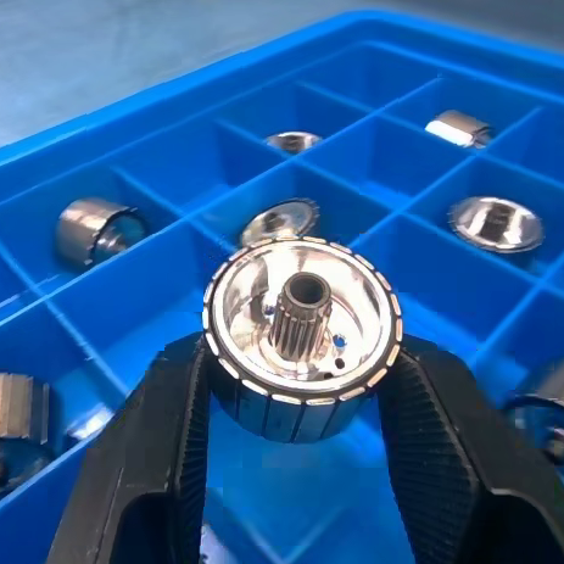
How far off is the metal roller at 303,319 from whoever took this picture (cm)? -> 8.2cm
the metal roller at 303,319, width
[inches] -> 1.4in
